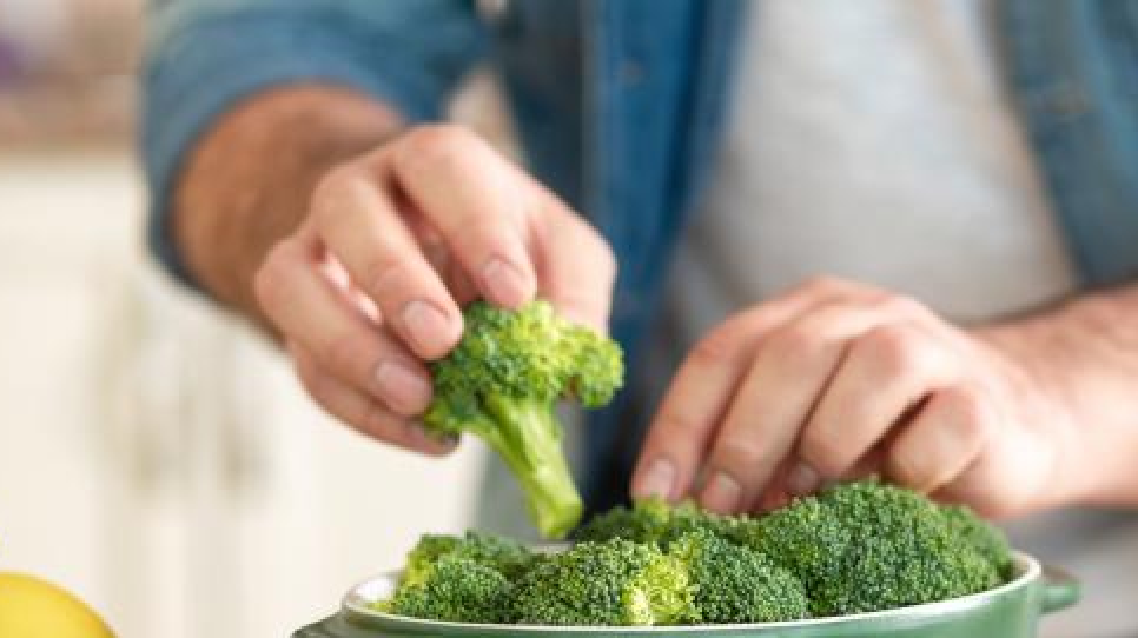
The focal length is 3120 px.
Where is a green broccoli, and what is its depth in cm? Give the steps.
Pixel: (880, 549)
Endpoints: (743, 537), (1011, 559)
Apparent span = √((1011 − 743)² + (559 − 537)²) = 269 px
Real span ≈ 8.4 cm
Depth = focal length × real span ÷ apparent span = 3120 × 8.4 ÷ 269 = 97.4 cm
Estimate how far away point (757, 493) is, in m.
1.097
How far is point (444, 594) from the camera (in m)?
0.961
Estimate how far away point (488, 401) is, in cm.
107.7
